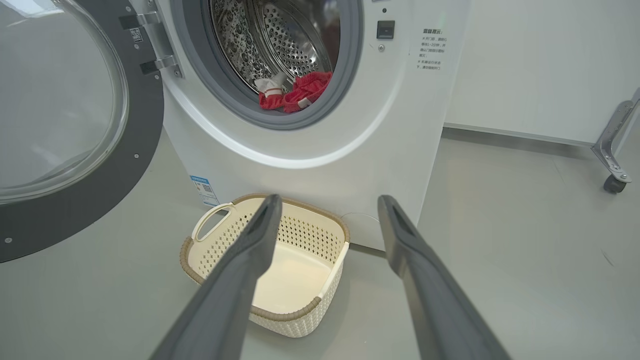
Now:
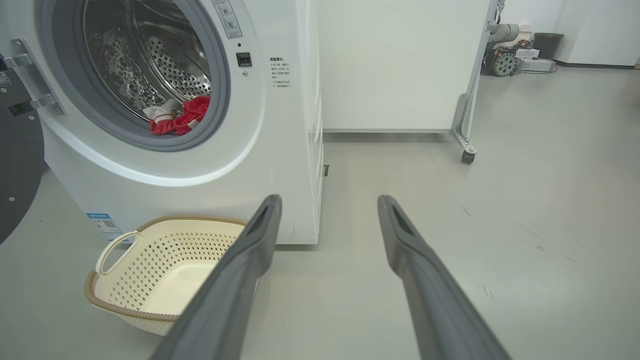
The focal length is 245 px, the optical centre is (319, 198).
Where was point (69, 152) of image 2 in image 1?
[183, 117]
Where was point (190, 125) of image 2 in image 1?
[300, 103]
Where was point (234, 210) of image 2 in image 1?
[326, 201]
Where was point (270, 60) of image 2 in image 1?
[423, 32]
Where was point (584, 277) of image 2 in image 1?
out of view
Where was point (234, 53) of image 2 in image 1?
[375, 20]
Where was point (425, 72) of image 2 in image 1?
[579, 65]
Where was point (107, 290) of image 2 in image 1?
[198, 257]
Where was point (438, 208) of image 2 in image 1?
[567, 244]
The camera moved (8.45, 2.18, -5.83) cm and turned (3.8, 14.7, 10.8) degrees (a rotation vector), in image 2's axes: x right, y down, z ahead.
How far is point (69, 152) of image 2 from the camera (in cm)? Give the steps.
Same point in image 1: (183, 117)
Lens distortion: too large to triangulate
Depth by eye ≈ 48.6 cm
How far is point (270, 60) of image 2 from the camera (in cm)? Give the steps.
Same point in image 1: (423, 32)
Lens distortion: small
With the camera's turn undone = (423, 32) rotated by (-3.8, -14.7, -10.8) degrees = (325, 54)
Shift in x = 325 - 270 = 55 px
Pixels from centre = 325 - 319 = 6 px
Depth = (focal length · move right - pixels from centre · move ahead) / shift = (245 · 8.45 - 6 · (-5.83)) / 55 = (2070.25 - (-34.98)) / 55 = 2105.23 / 55 = 38.3 cm
